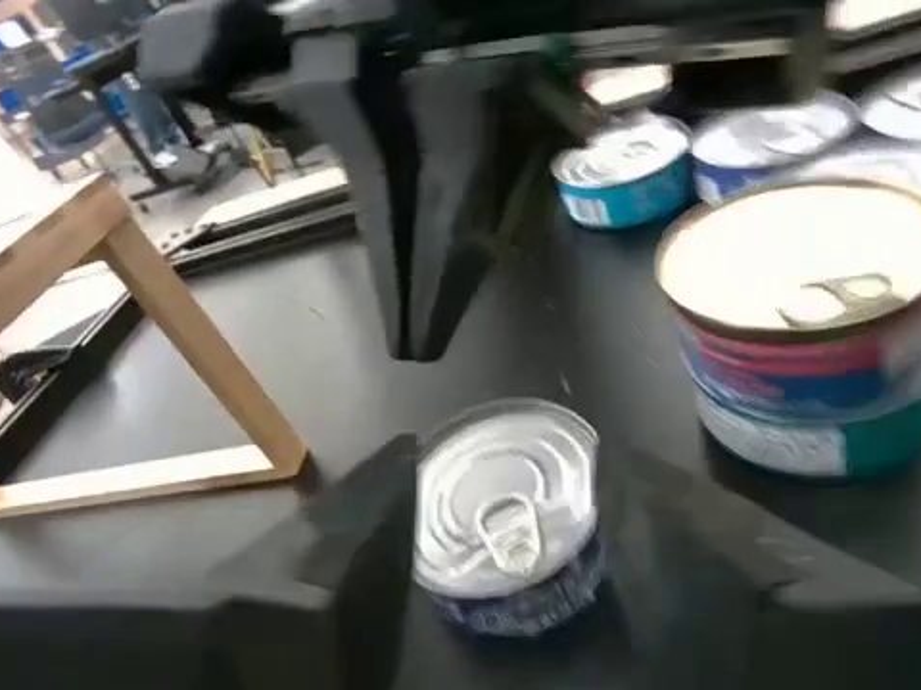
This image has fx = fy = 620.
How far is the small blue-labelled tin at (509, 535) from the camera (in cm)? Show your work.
Actual span ≈ 8.1 cm
Endpoints: (509, 399), (509, 637)
Apparent span = 637 − 399 = 238 px
Depth = focal length × actual span / apparent span = 620 × 8.1 / 238 = 21.1 cm
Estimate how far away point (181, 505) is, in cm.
34.1
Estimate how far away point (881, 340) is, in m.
0.176
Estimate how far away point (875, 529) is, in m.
0.197
